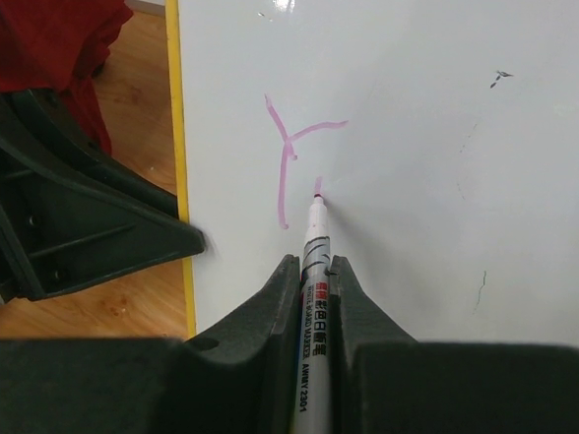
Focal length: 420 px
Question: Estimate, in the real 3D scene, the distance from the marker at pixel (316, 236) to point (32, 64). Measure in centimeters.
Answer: about 21.5 cm

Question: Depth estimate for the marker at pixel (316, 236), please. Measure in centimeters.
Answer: about 15.6 cm

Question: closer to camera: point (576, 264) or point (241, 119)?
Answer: point (576, 264)

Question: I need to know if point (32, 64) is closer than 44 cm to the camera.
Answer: yep

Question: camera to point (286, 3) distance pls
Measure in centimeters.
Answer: about 16.2 cm

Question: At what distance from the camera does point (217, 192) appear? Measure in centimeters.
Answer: about 21.5 cm

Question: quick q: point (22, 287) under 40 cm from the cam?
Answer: yep

